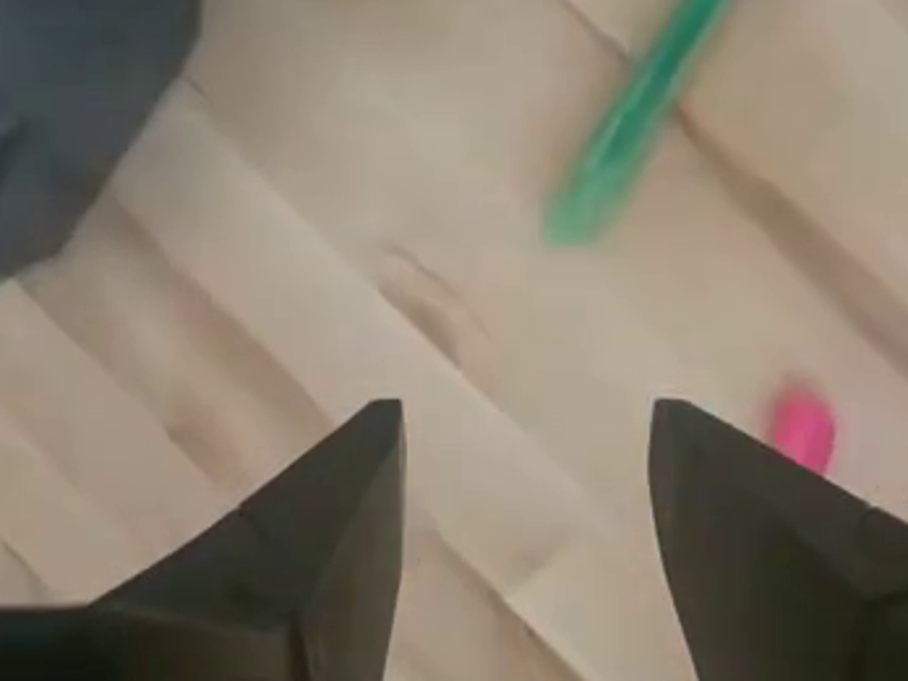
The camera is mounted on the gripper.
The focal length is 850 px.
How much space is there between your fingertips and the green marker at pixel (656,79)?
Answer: 0.122 m
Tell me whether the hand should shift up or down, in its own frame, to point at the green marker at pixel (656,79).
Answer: up
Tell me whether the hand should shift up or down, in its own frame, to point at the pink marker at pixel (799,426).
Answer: down
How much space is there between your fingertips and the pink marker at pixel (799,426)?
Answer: 0.131 m
